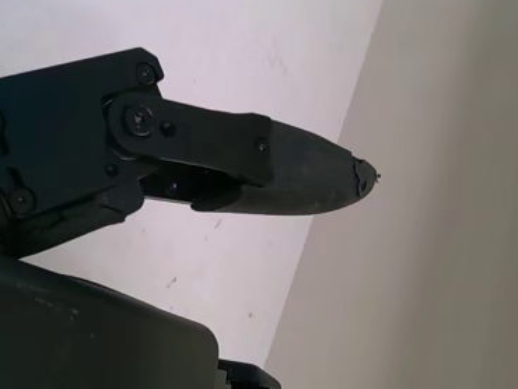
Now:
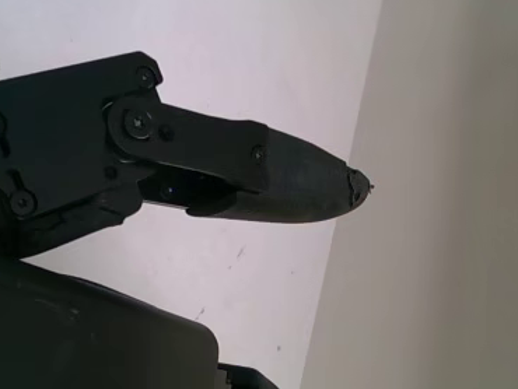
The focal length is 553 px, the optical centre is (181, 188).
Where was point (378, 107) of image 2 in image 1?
[374, 85]
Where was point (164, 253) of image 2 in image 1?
[139, 225]
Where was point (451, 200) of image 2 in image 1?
[433, 186]
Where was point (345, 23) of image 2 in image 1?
out of view
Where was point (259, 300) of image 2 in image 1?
[234, 270]
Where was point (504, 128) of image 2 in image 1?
[494, 117]
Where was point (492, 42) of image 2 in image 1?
[494, 29]
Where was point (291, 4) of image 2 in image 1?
out of view
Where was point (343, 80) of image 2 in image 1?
[340, 57]
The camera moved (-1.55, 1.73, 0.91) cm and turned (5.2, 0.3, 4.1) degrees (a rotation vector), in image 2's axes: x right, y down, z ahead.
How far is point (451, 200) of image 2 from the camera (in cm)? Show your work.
Same point in image 1: (433, 186)
Lens distortion: small
With the camera's turn undone = (433, 186) rotated by (-5.2, -0.3, -4.1) degrees = (431, 218)
Parallax in x = 431 - 451 = -20 px
Pixels from centre = 431 - 181 = 250 px
Depth = (focal length * move right - pixels from centre * move ahead) / parallax = (553 * (-1.55) - 250 * 0.91) / (-20) = (-857.15 - 227.5) / (-20) = -1084.65 / (-20) = 54.2 cm
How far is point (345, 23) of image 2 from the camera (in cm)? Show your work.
Same point in image 1: out of view, so can't triangulate
Depth by eye ~ 56.5 cm
